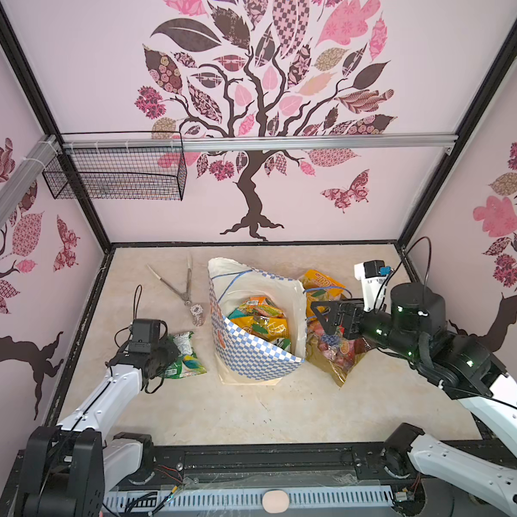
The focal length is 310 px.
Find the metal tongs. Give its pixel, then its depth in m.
(187, 300), 1.061 m
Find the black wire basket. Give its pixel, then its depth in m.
(107, 174), 1.241 m
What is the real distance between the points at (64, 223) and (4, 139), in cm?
30.4
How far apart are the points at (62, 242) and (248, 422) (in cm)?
78.3
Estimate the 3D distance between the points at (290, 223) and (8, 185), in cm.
88.7
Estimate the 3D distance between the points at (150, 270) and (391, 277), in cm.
83.5
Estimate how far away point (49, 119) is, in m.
0.864
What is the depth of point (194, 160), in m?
1.010
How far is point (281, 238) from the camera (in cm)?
126.0
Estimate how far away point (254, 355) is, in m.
0.736
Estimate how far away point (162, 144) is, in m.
0.936
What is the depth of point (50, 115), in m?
0.870
